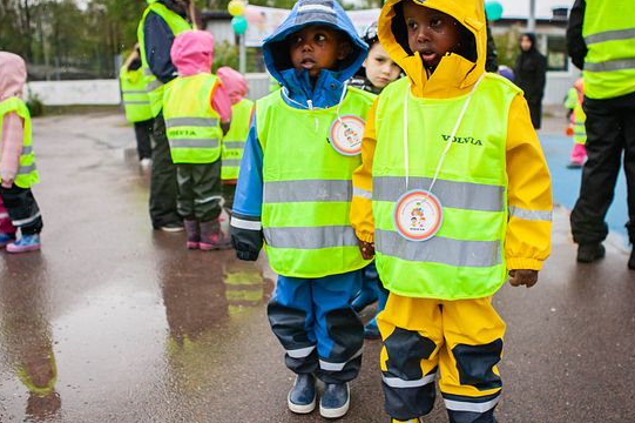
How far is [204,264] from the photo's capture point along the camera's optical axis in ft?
15.9

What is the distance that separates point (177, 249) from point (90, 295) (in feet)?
3.67

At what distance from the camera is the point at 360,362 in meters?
2.92

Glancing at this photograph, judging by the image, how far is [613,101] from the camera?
13.6ft

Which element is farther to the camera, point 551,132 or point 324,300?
point 551,132

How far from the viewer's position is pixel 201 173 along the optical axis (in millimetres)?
5050

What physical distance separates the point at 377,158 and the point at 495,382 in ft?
3.20

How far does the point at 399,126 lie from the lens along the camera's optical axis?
2.26 meters

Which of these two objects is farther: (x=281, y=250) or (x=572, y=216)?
(x=572, y=216)

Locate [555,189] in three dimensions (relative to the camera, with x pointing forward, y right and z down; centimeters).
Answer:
(738, 300, -27)

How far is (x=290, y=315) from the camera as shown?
2.70 metres

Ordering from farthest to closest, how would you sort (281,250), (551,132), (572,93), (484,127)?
(551,132) → (572,93) → (281,250) → (484,127)

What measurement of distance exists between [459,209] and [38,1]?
109 ft

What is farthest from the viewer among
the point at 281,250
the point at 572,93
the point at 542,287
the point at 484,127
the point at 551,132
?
the point at 551,132

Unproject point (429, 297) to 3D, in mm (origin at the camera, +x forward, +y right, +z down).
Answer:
(2164, 408, 314)

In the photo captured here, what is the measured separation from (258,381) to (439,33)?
1880 mm

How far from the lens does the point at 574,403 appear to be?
8.97 feet

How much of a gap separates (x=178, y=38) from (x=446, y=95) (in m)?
3.39

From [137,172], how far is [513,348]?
7072 mm

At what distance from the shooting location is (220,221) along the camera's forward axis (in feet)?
19.1

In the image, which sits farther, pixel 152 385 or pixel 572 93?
pixel 572 93

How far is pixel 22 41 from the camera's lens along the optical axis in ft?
96.0

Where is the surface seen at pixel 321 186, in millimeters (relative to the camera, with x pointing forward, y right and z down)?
(2551, 16, -109)
